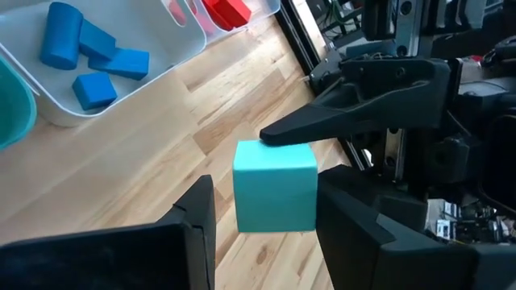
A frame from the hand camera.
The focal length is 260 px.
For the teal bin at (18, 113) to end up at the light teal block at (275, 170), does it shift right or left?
right
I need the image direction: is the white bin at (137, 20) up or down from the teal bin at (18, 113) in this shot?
up
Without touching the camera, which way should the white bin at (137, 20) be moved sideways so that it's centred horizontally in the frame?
right
